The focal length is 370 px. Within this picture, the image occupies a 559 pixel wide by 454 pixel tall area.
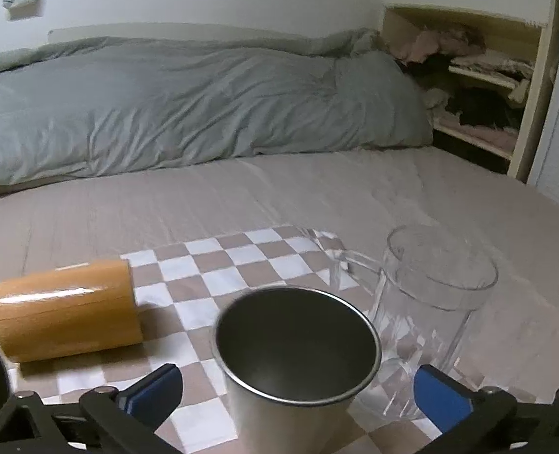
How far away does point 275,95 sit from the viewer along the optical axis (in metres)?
1.110

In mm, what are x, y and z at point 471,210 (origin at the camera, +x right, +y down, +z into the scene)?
(482, -54, 844)

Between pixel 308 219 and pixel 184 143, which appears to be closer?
pixel 308 219

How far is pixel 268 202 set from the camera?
76.9 centimetres

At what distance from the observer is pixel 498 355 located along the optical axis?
0.407m

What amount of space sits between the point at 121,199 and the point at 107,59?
52.5 centimetres

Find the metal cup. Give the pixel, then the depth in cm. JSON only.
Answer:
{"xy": [297, 361], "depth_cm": 20.5}

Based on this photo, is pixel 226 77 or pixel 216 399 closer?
pixel 216 399

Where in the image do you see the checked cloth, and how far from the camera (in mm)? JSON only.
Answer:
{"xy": [210, 268], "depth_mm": 393}

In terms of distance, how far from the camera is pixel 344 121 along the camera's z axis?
1176mm

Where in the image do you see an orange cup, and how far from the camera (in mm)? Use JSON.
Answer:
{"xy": [65, 312], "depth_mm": 236}

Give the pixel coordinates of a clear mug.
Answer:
(432,317)

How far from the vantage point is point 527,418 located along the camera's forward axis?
2.82 inches

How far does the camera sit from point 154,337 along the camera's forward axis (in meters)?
0.295

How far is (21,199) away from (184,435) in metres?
0.760

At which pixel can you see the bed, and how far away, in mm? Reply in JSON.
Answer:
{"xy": [521, 228], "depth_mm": 786}

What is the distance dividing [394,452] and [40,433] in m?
0.232

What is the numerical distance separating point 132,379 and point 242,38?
130.7 centimetres

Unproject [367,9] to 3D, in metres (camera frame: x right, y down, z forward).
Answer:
(0.379, -1.019, 1.450)

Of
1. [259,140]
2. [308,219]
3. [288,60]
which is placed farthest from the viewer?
[288,60]

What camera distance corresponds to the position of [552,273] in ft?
1.983

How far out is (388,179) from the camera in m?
0.971
